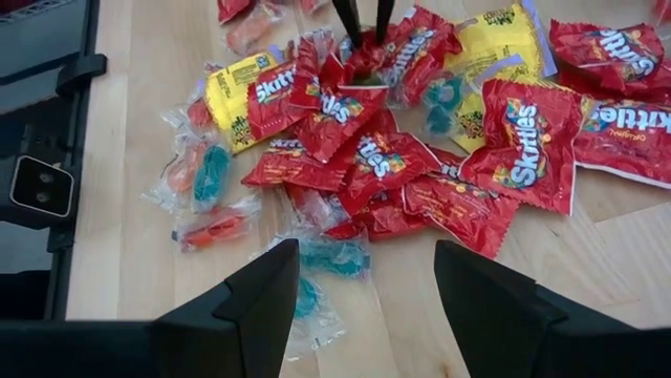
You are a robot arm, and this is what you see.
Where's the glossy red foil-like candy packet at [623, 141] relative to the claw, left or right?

Right.

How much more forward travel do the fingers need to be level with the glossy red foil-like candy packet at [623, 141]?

About 11.6 cm.

